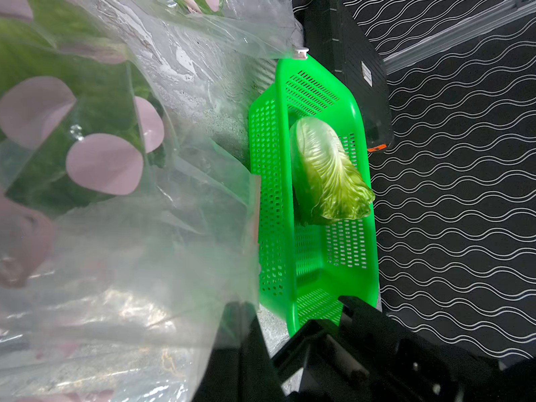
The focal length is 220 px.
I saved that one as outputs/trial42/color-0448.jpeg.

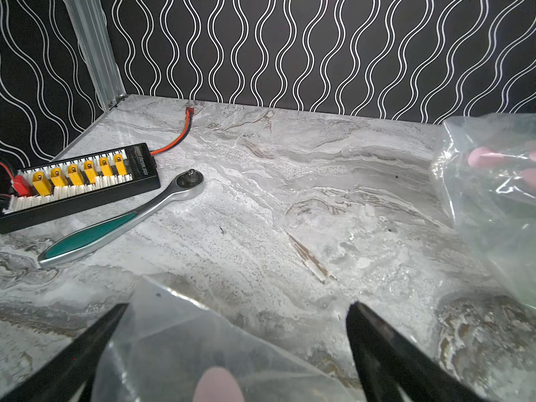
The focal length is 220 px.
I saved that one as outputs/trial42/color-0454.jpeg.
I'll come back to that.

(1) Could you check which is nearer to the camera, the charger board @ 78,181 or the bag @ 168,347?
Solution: bag
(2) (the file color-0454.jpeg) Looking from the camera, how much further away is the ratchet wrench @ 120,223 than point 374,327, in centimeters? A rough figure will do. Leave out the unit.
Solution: 10
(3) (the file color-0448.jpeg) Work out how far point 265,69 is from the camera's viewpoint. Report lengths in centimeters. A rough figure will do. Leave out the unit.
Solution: 40
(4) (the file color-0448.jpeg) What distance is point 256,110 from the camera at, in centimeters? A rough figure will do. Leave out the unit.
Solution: 33
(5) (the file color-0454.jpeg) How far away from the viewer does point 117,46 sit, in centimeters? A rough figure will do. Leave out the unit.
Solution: 37
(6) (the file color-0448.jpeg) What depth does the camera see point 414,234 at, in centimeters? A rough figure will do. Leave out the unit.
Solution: 72
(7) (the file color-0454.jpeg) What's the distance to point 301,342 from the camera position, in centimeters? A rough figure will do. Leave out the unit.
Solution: 16
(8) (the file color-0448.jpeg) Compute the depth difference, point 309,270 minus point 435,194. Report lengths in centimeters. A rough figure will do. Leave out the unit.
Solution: -23
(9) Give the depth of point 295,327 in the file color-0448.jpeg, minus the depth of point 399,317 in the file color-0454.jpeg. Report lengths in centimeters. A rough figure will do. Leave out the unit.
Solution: 9
